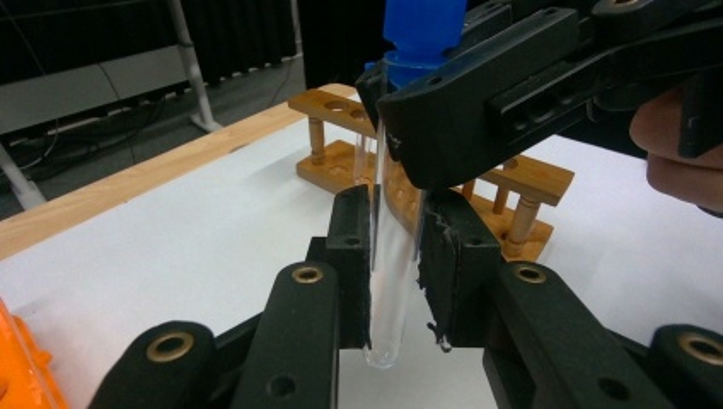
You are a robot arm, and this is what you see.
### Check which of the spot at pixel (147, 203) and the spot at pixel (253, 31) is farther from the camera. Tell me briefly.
Probably the spot at pixel (253, 31).

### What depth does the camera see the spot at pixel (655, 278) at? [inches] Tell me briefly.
Roughly 11.1 inches.

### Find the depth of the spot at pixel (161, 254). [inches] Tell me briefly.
12.0 inches, roughly.

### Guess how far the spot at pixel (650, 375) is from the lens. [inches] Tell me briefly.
About 2.3 inches.

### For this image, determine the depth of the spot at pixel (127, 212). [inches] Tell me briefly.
Depth: 13.6 inches.

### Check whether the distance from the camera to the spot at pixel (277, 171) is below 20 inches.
Yep

